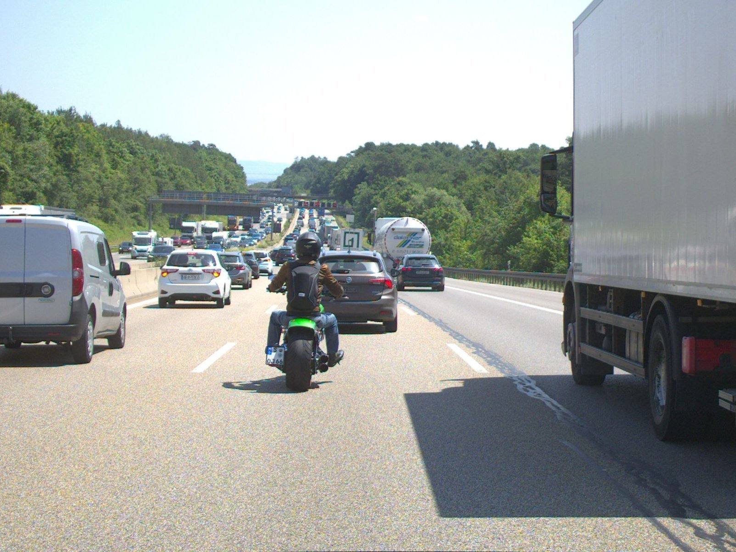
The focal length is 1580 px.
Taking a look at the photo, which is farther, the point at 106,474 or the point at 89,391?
the point at 89,391

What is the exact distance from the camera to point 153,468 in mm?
10866

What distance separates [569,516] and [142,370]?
10873 millimetres

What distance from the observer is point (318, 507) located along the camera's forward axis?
915cm

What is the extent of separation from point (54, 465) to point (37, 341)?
8573 millimetres

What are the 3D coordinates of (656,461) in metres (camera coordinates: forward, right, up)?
(11.40, 2.09, -1.34)

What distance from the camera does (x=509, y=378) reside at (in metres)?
18.2

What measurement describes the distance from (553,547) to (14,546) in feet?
8.93

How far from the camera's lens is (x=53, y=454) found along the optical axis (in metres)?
11.4

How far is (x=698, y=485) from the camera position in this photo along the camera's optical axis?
10114 mm

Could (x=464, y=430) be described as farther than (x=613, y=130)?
No

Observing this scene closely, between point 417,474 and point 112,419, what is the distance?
4.14 meters

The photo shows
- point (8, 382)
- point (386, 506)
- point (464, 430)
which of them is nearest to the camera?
point (386, 506)

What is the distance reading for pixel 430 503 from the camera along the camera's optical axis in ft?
30.6

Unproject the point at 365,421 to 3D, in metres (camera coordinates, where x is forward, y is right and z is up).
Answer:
(13.53, -0.03, -1.24)

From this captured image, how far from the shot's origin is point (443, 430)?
1306 centimetres

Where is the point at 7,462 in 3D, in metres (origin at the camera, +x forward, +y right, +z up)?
(11.05, -2.52, -1.29)

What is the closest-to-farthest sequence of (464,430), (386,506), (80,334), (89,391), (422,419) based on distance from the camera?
(386,506), (464,430), (422,419), (89,391), (80,334)

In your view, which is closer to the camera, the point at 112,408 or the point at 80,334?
the point at 112,408

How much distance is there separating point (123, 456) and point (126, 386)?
566 centimetres

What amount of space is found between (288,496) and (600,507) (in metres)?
1.91

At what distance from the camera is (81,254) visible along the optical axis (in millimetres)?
19321

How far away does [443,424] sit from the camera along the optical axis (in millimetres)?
13463
